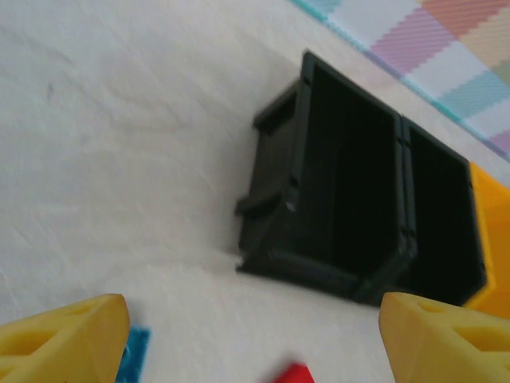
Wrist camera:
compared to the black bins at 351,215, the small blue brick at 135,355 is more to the left in this shot.
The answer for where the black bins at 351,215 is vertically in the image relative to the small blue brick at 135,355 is up.
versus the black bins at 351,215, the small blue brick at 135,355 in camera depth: closer
